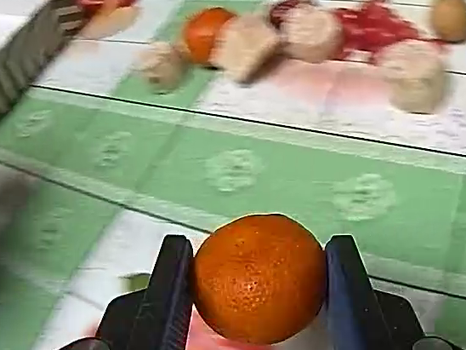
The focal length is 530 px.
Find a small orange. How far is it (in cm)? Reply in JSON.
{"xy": [260, 269], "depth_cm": 10.6}
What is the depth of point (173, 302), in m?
0.10
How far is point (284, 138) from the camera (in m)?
0.23
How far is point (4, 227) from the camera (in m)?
0.23
